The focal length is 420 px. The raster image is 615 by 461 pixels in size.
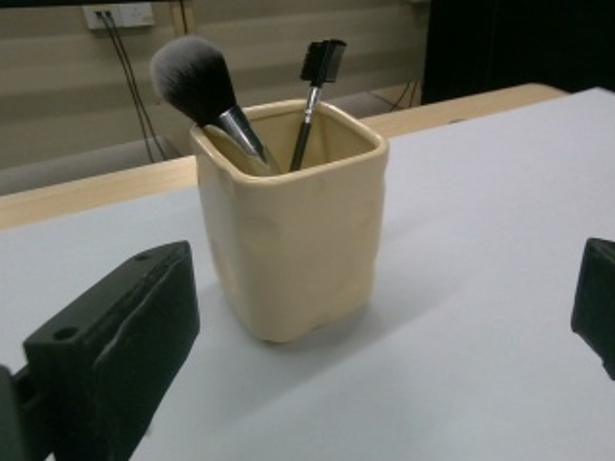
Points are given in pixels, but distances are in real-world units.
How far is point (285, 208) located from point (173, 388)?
0.379 ft

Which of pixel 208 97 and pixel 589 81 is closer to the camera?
pixel 208 97

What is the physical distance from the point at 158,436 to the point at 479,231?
256mm

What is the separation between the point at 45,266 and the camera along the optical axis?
11.71 inches

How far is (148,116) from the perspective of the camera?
4.542 feet

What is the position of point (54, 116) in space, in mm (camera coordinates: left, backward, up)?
(718, -1256, 328)

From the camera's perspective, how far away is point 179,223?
33.2cm

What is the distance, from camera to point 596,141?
1.470 ft

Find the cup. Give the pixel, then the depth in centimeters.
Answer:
[291, 235], 18.7 centimeters

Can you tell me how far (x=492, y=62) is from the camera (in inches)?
55.42

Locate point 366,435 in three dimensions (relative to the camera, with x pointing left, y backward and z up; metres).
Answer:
(-0.028, -0.196, -0.097)

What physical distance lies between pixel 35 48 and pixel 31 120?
0.635 ft

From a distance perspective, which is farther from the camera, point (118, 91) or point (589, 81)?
point (118, 91)

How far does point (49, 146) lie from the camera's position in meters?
1.29

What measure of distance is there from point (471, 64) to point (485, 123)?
109.4cm

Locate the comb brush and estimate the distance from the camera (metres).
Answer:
(319, 62), 0.235 metres

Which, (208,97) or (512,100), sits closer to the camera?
(208,97)

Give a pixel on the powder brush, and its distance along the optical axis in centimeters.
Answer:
[195, 73], 19.3 centimeters

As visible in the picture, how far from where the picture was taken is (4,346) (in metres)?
0.24

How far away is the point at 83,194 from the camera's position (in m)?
0.41
